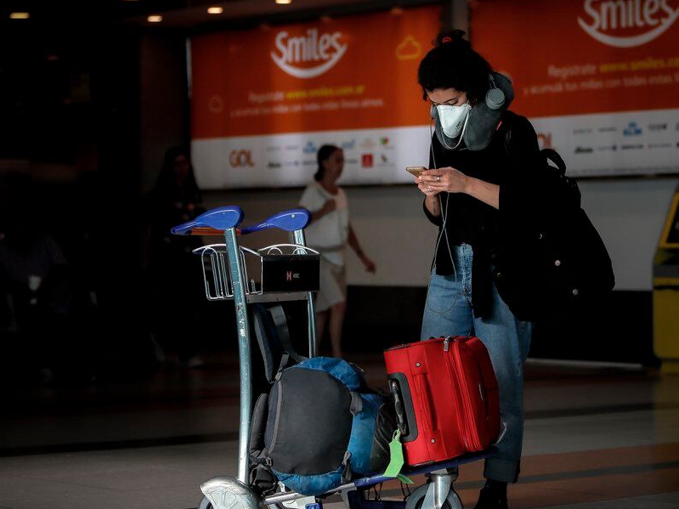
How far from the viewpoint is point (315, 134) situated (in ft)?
74.1

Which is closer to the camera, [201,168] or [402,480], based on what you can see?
[402,480]

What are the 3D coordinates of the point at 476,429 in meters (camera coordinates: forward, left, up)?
(7.27, -0.43, -0.55)

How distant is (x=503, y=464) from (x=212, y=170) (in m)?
16.4

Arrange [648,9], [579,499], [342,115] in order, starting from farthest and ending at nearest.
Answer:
[342,115]
[648,9]
[579,499]

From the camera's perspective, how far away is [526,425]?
12.7 m

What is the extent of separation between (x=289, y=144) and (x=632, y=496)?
47.0 ft

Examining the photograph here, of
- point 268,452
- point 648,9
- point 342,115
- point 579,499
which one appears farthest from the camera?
point 342,115

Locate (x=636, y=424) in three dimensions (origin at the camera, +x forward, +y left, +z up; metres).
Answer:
(12.67, -1.63, -0.93)

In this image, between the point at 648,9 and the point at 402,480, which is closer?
the point at 402,480

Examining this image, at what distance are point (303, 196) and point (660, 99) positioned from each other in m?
2.98

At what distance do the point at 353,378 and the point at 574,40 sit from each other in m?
12.5

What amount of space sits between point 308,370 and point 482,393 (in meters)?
0.57

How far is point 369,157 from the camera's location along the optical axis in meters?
21.9

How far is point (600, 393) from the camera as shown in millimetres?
15446

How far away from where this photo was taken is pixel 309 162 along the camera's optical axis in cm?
2263

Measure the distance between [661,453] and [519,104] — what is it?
31.3 ft

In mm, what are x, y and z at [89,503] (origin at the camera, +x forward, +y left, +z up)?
(8654, 932, -929)

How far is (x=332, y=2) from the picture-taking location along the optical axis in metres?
22.0

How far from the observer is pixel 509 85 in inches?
309

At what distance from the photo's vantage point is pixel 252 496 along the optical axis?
729 cm

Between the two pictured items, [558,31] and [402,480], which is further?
[558,31]

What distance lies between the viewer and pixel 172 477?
9.73 metres
